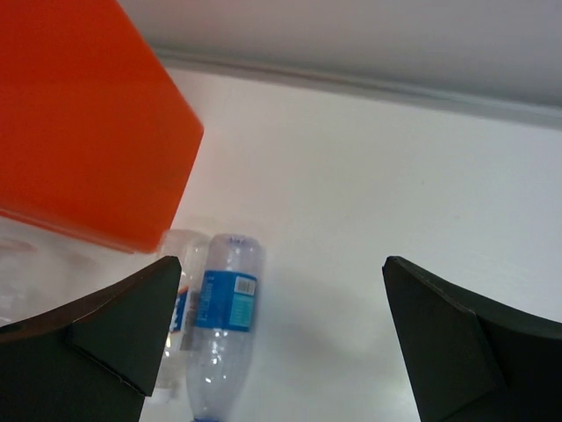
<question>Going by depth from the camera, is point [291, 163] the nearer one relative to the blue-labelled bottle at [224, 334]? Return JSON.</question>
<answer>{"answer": false}</answer>
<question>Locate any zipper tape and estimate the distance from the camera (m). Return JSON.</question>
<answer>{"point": null, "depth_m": null}</answer>
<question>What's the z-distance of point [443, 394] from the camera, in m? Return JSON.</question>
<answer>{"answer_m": 0.097}</answer>
